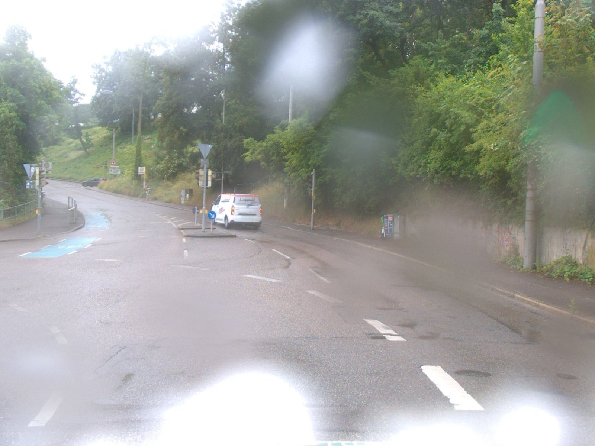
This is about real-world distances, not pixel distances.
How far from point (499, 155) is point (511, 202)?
56.5 inches

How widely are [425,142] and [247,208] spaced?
1470 centimetres

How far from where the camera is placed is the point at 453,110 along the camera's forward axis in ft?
62.9

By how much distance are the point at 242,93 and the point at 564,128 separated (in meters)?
48.9

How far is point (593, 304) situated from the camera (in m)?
10.3

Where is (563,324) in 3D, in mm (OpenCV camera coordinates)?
(4084, 1485, 9125)

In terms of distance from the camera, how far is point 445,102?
19.7m

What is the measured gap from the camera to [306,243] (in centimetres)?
2600

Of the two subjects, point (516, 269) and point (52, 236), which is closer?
point (516, 269)

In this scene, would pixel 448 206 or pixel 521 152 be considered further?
pixel 448 206

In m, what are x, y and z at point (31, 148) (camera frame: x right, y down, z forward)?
(-16.55, -4.40, 37.70)

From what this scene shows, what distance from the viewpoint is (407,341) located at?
753 centimetres

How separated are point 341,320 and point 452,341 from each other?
1754mm

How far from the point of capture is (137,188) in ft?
237

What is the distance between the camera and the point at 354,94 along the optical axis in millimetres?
31086

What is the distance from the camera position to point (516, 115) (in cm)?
1541

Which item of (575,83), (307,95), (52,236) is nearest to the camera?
(575,83)

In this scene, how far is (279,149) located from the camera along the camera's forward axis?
41321mm

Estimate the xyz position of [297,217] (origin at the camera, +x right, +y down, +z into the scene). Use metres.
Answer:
(0.02, -0.31, 40.38)

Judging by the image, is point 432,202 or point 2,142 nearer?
point 432,202

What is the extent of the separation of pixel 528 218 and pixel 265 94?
4150cm

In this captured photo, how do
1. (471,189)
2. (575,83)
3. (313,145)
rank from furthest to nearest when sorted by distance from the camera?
(313,145) > (471,189) > (575,83)

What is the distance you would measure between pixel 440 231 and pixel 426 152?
377cm
